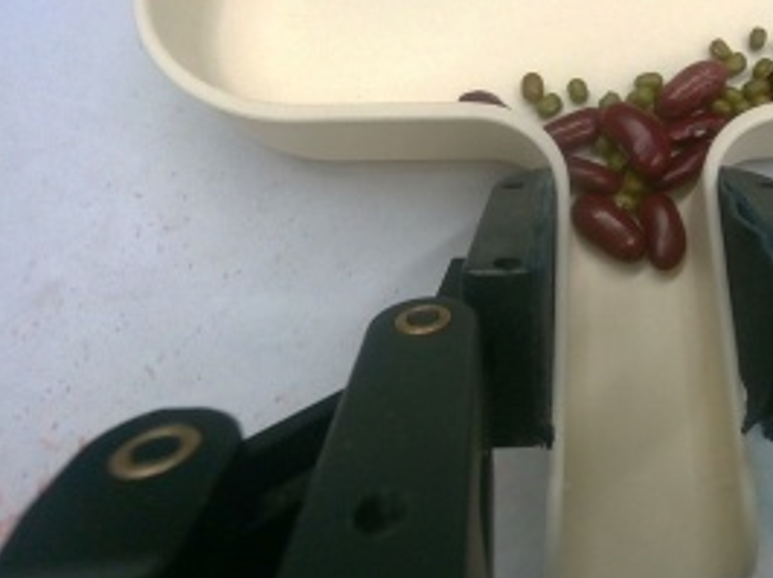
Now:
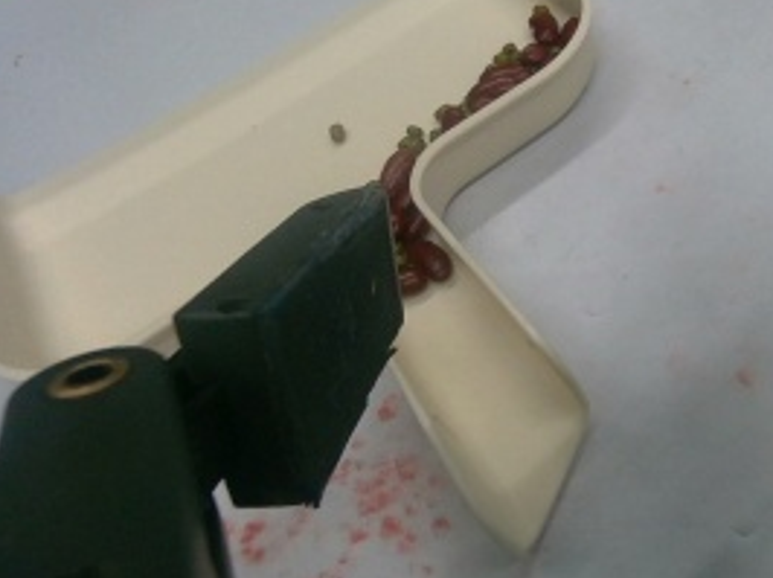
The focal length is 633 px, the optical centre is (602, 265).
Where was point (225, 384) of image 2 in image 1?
on the gripper
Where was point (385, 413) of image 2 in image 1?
hidden
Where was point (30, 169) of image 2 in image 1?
out of view
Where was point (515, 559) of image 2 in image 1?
out of view
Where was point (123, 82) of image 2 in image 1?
out of view
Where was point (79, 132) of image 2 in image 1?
out of view
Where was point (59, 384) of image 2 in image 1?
on the gripper
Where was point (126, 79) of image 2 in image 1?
out of view
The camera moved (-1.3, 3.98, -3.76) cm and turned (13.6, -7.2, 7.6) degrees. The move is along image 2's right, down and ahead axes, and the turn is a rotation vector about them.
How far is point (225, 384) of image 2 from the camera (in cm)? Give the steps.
Match in image 1: it moves with the camera, so can't triangulate
Depth by eye: about 6.9 cm
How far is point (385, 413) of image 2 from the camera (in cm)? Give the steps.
Match in image 1: hidden, so can't triangulate
Depth by eye: about 14.0 cm
